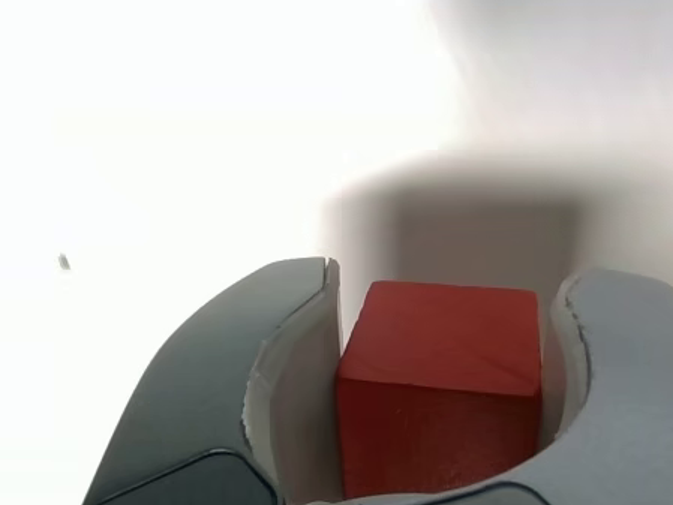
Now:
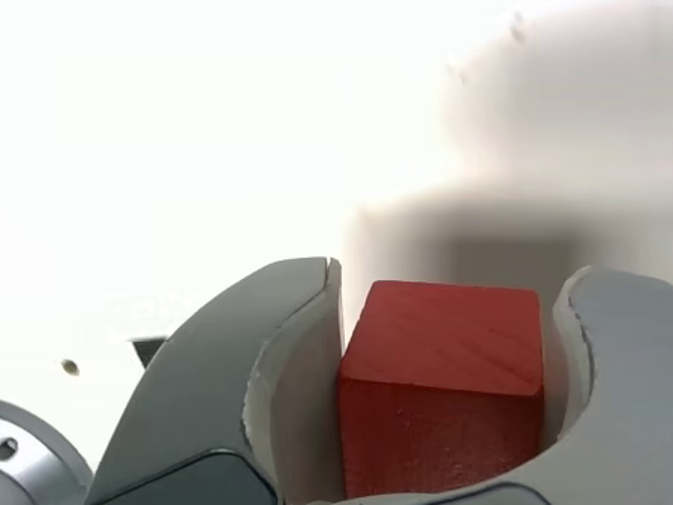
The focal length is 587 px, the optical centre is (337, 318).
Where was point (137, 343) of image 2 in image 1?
out of view
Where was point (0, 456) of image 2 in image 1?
out of view
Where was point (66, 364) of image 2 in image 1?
out of view
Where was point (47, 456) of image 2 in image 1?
out of view
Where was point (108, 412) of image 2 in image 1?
out of view
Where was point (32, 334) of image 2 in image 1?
out of view
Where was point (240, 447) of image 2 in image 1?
on the gripper
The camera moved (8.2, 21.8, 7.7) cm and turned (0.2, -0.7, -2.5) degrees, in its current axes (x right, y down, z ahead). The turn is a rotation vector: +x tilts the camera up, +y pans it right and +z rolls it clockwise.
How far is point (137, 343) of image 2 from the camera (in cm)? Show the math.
Match in image 1: out of view, so can't triangulate
Estimated depth: about 27.1 cm
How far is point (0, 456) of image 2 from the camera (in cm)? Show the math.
Match in image 1: out of view, so can't triangulate
Estimated depth: about 30.2 cm
